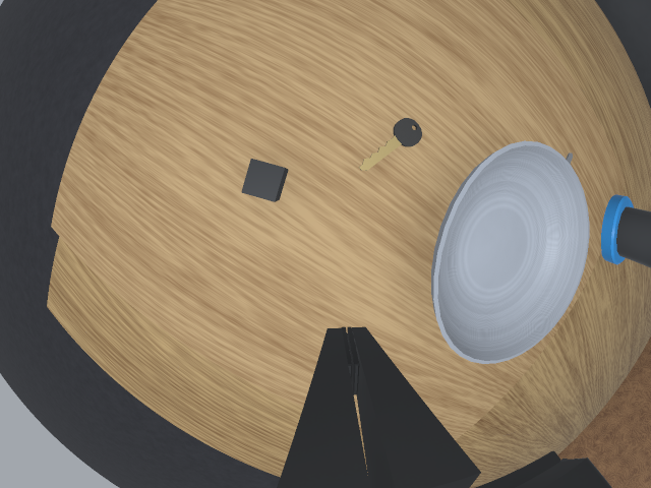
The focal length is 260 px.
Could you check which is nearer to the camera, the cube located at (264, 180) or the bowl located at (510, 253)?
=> the cube
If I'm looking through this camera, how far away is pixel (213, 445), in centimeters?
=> 22.8 cm from the camera.
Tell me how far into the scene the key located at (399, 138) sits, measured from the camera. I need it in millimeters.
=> Maybe 157 mm.
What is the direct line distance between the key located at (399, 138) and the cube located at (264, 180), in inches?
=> I get 3.6 in.
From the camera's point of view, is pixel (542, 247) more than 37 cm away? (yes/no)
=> No
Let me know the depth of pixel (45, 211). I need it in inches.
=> Somewhere near 30.3 in.
